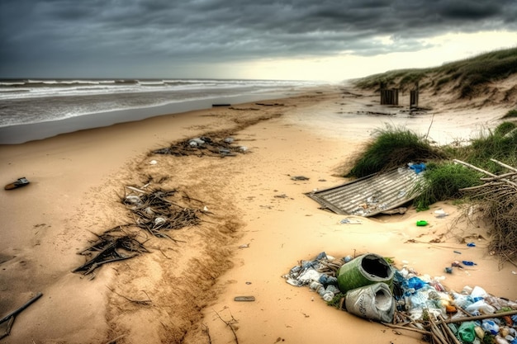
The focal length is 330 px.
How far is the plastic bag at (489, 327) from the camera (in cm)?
309.4
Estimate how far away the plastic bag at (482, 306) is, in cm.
329.7
